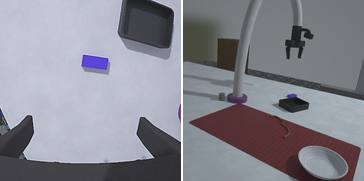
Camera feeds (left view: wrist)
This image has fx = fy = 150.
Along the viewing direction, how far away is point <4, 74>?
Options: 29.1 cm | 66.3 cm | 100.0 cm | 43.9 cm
29.1 cm
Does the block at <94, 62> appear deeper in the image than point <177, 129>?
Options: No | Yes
No
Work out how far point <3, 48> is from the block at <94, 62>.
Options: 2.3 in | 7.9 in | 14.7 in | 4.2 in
7.9 in
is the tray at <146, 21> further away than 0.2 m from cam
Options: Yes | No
Yes
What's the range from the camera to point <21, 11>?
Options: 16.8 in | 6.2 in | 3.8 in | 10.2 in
10.2 in
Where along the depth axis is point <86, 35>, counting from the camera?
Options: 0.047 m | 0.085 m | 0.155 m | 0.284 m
0.284 m
